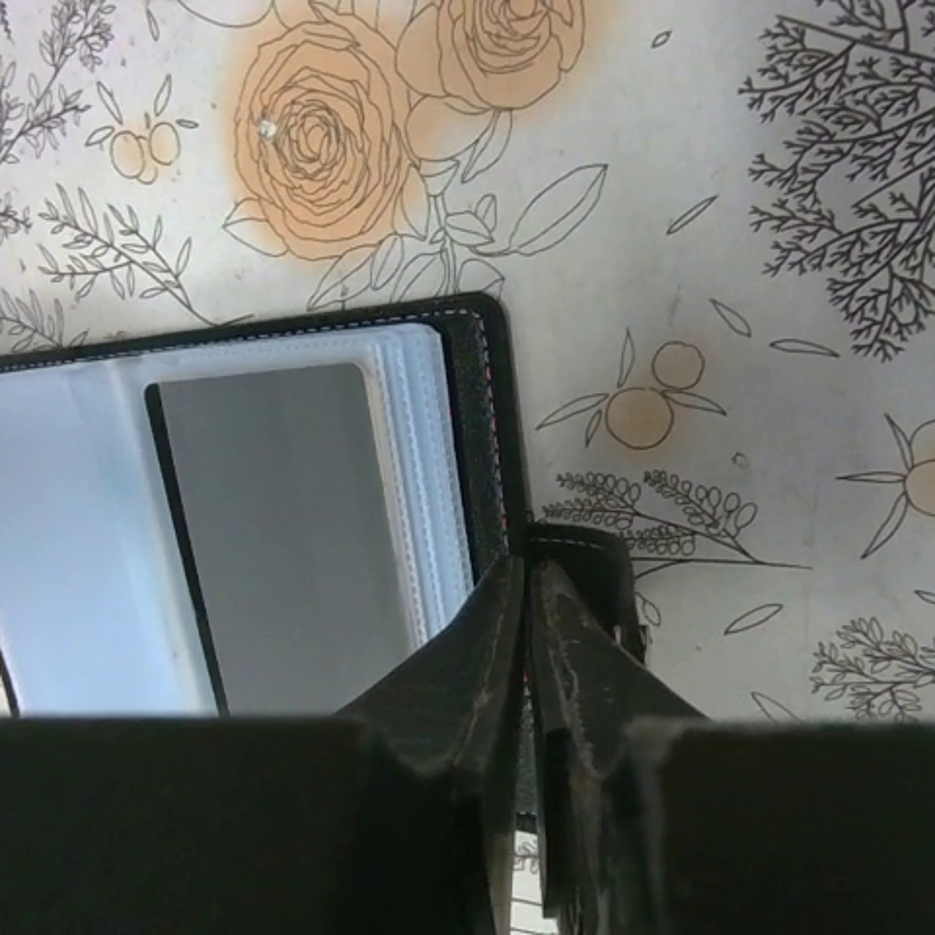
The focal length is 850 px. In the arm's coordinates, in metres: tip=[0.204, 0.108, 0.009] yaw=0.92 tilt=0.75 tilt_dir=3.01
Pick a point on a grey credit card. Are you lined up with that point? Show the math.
Grey credit card: at (273, 476)
Going straight down, the gripper lands at: (541, 569)
Offset right in the image ≈ -0.056 m
Offset up in the image ≈ 0.014 m
Image right, in the arm's axes = (cos(yaw), sin(yaw)) = (cos(0.92), sin(0.92)) = (0.606, 0.796)
Image up, in the arm's axes = (-sin(yaw), cos(yaw)) = (-0.796, 0.606)
Move = offset right · image right + offset up · image up = -0.056 · (0.606, 0.796) + 0.014 · (-0.796, 0.606) = (-0.045, -0.036) m
Target = tip + move = (0.204, 0.108) + (-0.045, -0.036) = (0.159, 0.072) m
Distance to move = √((-0.045)² + (-0.036)²) = 0.058 m
Lined up (within 0.02 m)? 0.058 ≥ 0.02, so no
